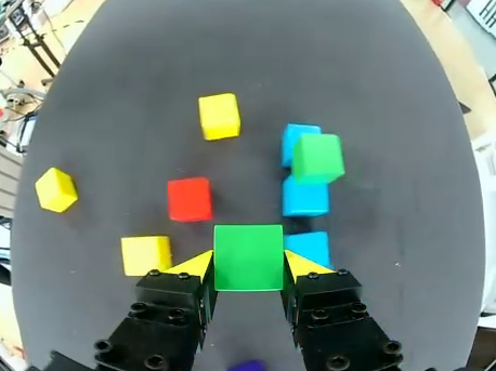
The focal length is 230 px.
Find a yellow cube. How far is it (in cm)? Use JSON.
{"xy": [220, 118], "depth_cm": 18.8}
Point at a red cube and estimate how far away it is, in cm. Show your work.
Pixel: (188, 194)
Endpoints: (188, 179), (191, 222)
Size in pixels = √((191 − 188)² + (222 − 179)²) = 43 px
Real size ≈ 3.2 cm
Distance = focal length × real size / size in pixels = 230 × 3.2 / 43 = 17.1 cm
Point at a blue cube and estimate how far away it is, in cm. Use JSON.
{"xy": [287, 135], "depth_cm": 19.3}
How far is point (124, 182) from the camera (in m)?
0.192
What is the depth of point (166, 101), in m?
0.221
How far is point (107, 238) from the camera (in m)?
0.174
